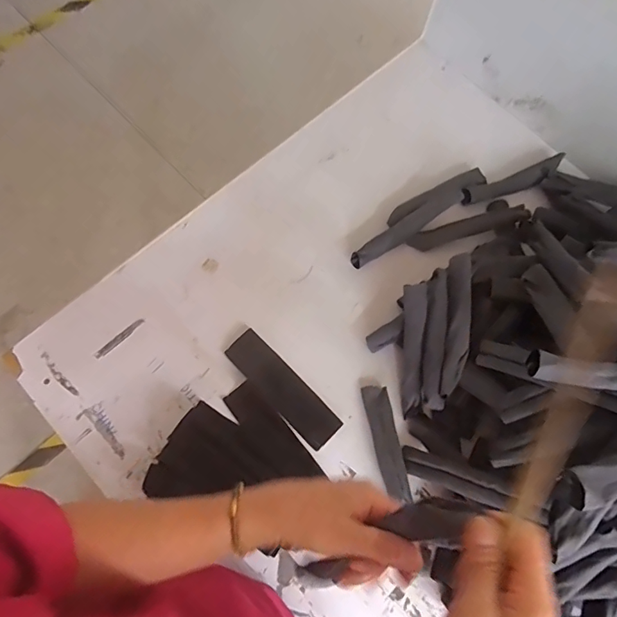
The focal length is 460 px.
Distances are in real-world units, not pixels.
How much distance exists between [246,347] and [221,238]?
0.575 ft

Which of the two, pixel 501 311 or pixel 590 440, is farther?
pixel 501 311

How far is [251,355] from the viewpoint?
0.660 metres

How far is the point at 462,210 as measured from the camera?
71.3 cm

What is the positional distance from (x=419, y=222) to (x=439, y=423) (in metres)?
0.295

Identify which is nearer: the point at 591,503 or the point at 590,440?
the point at 591,503

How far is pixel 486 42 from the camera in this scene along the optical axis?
83.1 centimetres

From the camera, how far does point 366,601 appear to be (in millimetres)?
579

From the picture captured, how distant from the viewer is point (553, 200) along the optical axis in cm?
73.3

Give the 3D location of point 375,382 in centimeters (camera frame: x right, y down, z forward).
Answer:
(9.4, 10.5, 65.2)

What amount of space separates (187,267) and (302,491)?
424mm

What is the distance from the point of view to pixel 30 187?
178.9 centimetres

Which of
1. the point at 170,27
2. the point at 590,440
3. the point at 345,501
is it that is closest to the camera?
the point at 345,501

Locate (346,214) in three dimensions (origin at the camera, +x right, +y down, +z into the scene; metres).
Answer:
(0.060, -0.150, 0.733)

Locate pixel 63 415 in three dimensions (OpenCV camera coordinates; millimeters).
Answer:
(-332, 145, 628)

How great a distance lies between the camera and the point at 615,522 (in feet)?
1.592

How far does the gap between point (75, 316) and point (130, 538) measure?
40.6 cm

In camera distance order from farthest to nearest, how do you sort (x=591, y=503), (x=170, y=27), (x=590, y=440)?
1. (x=170, y=27)
2. (x=590, y=440)
3. (x=591, y=503)

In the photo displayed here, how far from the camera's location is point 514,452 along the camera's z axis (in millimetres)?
544

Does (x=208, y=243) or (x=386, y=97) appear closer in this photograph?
(x=208, y=243)

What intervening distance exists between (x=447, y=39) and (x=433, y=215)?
0.360 m

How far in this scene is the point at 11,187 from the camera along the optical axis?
5.930ft

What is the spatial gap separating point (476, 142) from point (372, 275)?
1.131 feet
